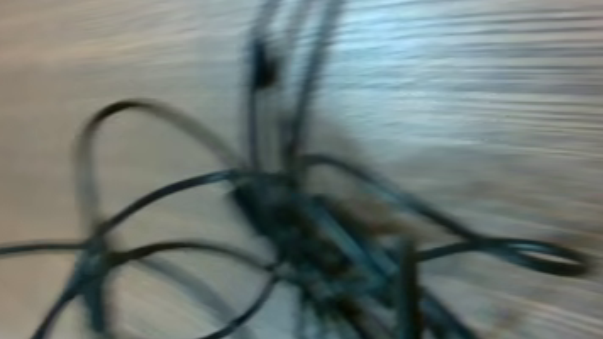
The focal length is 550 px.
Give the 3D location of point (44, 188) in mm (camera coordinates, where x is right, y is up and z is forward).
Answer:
(-188, -14, 395)

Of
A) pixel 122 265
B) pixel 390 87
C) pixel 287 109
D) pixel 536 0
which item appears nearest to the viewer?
pixel 536 0

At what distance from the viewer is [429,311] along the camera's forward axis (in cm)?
19.9

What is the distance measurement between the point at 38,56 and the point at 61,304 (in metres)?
0.180

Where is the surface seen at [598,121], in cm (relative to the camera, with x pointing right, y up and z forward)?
(8.5, 1.4, 15.8)

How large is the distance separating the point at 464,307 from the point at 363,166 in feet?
0.205

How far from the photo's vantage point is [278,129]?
23.9 centimetres

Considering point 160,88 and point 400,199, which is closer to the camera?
point 400,199

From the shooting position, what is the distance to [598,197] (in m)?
0.160

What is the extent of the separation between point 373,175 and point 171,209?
0.431ft

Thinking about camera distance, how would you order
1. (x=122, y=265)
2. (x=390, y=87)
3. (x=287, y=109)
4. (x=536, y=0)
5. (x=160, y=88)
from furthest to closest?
(x=122, y=265) → (x=160, y=88) → (x=287, y=109) → (x=390, y=87) → (x=536, y=0)

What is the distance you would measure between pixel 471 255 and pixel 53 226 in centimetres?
31.5

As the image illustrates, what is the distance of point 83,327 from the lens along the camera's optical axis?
379 millimetres

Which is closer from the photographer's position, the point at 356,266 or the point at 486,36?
the point at 486,36

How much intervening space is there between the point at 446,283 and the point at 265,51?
4.81 inches

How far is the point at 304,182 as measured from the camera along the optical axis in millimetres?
233

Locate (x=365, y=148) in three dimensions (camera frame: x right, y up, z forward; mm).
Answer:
(24, 8, 211)

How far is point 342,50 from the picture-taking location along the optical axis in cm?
21.3

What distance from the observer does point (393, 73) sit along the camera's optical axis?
20.0 centimetres

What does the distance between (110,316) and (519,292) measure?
0.874 ft

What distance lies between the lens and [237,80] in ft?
0.830

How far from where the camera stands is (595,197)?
161 mm

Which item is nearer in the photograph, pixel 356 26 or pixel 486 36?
pixel 486 36
